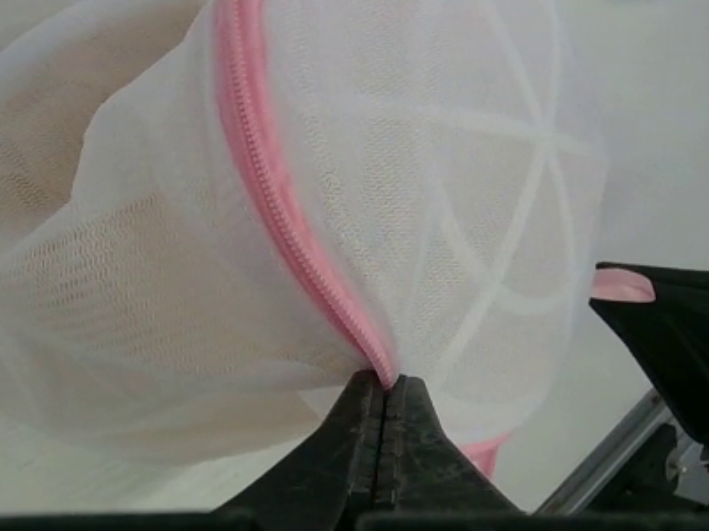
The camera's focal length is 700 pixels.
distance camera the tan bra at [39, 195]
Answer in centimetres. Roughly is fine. 22 centimetres
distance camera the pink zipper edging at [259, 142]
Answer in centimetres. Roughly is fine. 12 centimetres
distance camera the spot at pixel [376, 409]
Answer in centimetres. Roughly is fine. 12 centimetres
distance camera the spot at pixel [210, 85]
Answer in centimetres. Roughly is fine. 13 centimetres
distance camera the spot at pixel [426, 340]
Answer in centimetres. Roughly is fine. 15 centimetres
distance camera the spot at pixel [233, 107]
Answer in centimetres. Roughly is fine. 13 centimetres
